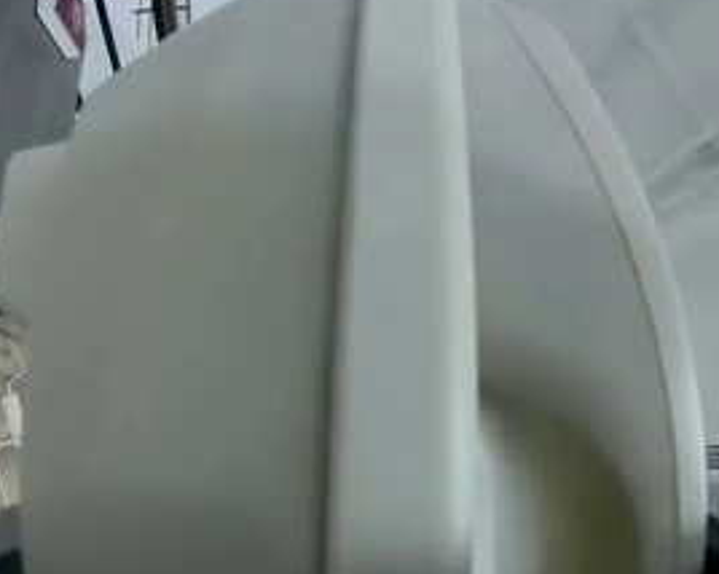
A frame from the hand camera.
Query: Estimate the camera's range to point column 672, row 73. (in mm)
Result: 1941 millimeters
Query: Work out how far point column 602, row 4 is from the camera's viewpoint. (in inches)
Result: 88.1 inches
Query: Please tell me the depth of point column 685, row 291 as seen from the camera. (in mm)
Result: 2043 millimeters
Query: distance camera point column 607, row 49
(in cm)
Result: 231.6 centimeters
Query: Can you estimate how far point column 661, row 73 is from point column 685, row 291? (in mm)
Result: 1381 millimeters
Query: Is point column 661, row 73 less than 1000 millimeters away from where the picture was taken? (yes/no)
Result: No
